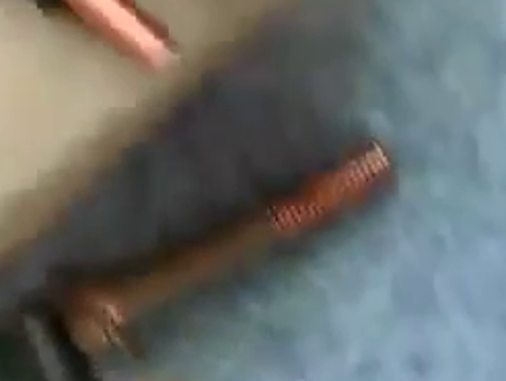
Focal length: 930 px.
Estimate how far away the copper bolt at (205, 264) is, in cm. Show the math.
Actual span ≈ 7.0 cm
Opposite edges: (70, 330), (393, 175)
Apparent span = √((393 - 70)² + (330 - 175)²) = 358 px
Depth = focal length × actual span / apparent span = 930 × 7.0 / 358 = 18.2 cm
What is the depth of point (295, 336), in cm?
19.1
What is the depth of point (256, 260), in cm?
18.8
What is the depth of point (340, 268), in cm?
18.8
